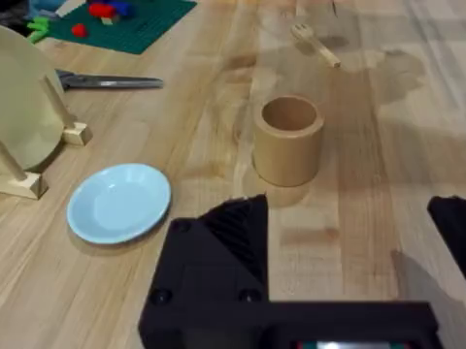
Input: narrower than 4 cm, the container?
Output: no
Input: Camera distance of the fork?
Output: That's 45.9 cm.
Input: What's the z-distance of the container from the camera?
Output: I'd say 28.7 cm.
